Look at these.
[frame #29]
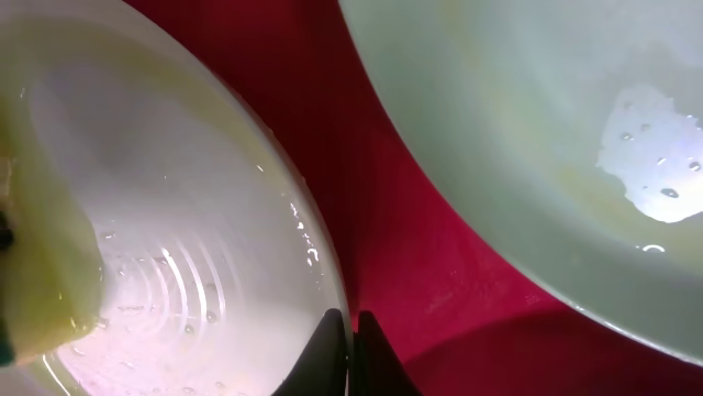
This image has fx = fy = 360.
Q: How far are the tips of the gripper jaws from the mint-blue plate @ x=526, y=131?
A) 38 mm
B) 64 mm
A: B
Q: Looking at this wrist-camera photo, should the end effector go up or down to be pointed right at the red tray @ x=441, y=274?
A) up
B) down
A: A
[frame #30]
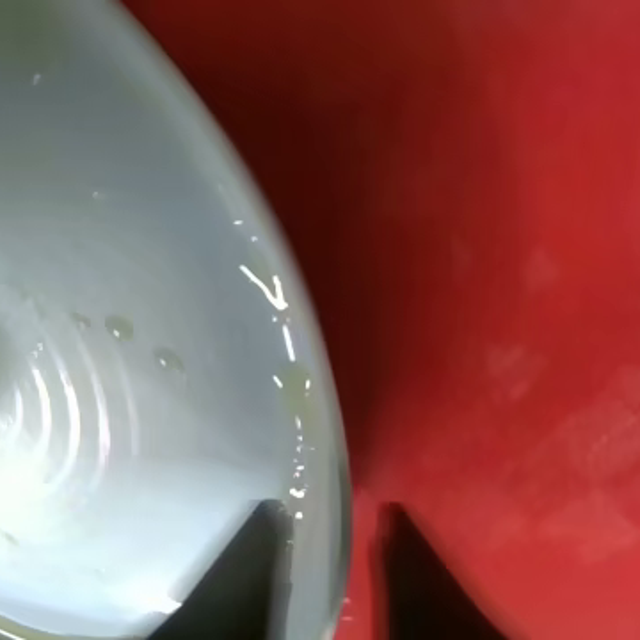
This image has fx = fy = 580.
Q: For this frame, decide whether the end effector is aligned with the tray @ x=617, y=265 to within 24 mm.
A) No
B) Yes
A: A
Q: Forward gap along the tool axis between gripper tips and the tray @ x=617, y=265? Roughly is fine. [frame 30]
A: 6 mm.
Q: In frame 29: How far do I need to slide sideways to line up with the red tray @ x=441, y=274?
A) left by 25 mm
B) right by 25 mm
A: B
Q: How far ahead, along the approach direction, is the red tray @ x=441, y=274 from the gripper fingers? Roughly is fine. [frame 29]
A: 5 mm.
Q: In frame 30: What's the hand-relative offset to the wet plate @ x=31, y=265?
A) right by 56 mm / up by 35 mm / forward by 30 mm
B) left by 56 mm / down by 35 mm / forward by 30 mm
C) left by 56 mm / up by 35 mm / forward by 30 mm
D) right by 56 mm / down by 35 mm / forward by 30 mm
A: C
